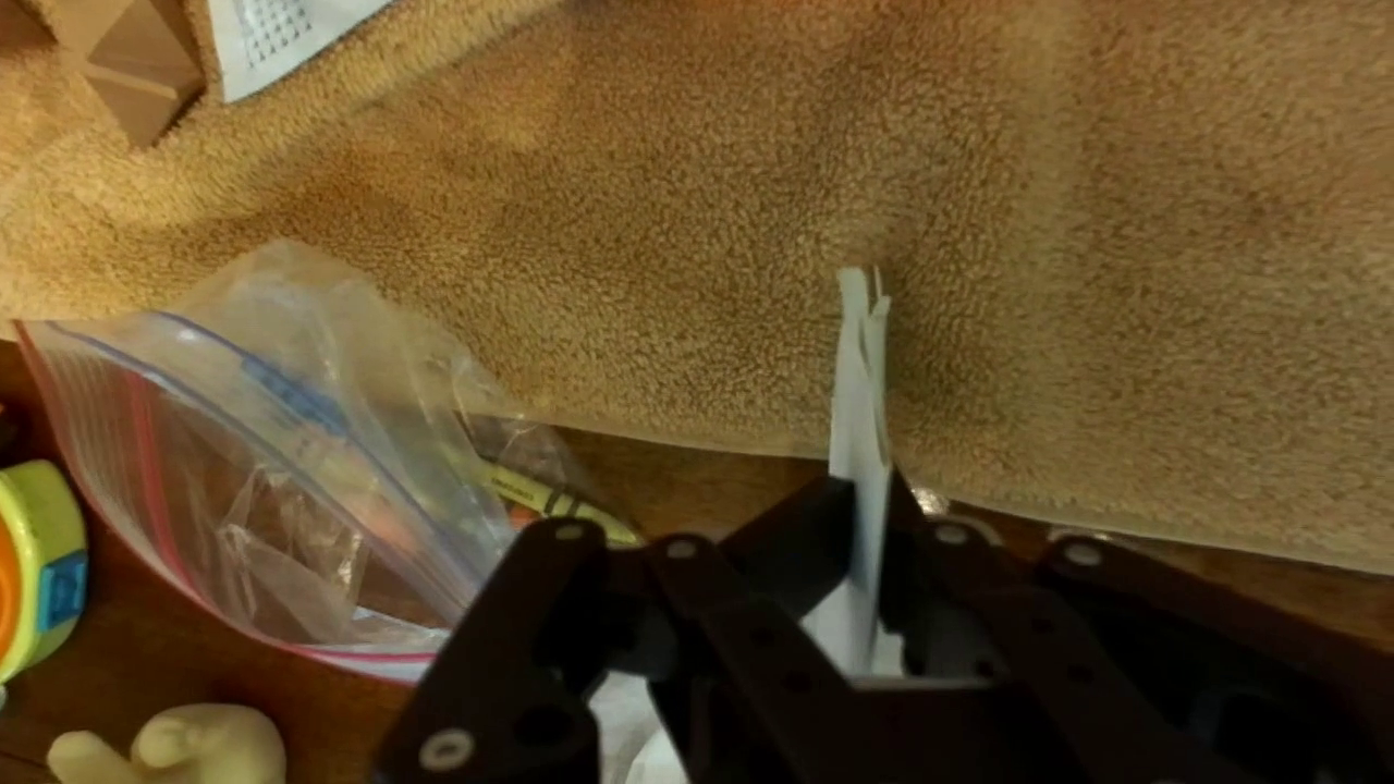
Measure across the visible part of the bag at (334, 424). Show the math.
Physical span ≈ 8.4 cm
Edge pixels: (180, 588), (430, 323)
Span in pixels = √((430 - 180)² + (588 - 323)²) = 364 px
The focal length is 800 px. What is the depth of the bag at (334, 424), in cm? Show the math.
Distance = focal length × physical span / span in pixels = 800 × 8.4 / 364 = 18.5 cm
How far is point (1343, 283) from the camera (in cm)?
19.3
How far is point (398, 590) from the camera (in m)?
0.187
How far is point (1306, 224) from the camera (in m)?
0.191
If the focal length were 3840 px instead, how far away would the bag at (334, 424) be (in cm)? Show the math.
Distance = focal length × physical span / span in pixels = 3840 × 8.4 / 364 = 88.6 cm
